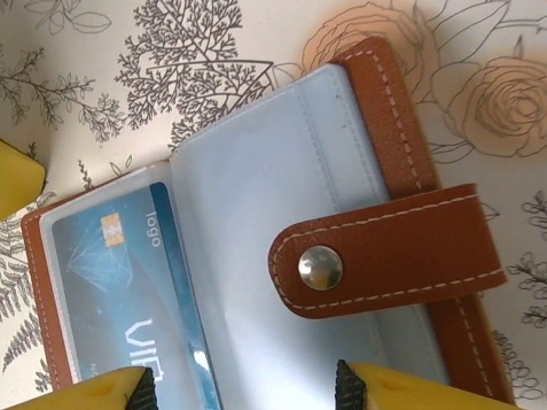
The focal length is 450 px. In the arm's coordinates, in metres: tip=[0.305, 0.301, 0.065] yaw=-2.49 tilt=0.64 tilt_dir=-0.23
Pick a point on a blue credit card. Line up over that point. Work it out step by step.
Blue credit card: at (129, 298)
Spot straight below the gripper: (298, 346)
Error right in the image ≈ -0.061 m
Error up in the image ≈ 0.010 m
Image right, in the arm's axes = (cos(yaw), sin(yaw)) = (cos(-2.49), sin(-2.49)) = (-0.795, -0.606)
Image up, in the arm's axes = (-sin(yaw), cos(yaw)) = (0.606, -0.795)
Move = error right × image right + error up × image up = -0.061 × (-0.795, -0.606) + 0.010 × (0.606, -0.795) = (0.055, 0.029) m
Target = tip + move = (0.305, 0.301) + (0.055, 0.029) = (0.360, 0.330) m
Length of the move = √(0.055² + 0.029²) = 0.062 m
Lined up to begin with (within 0.02 m)? 0.062 ≥ 0.02, so no
